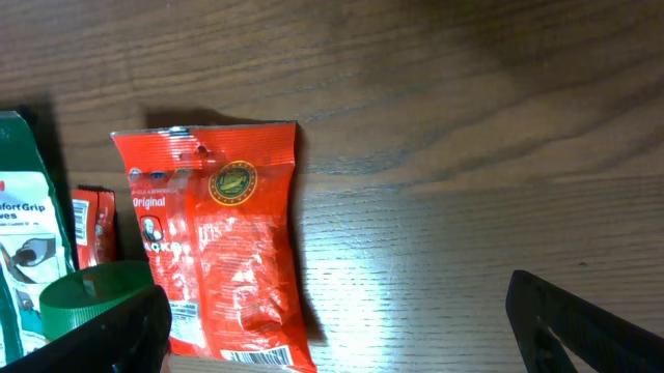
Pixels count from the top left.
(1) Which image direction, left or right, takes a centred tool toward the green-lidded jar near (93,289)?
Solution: Left
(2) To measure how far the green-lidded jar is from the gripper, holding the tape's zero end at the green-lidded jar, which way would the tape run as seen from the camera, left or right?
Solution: Right
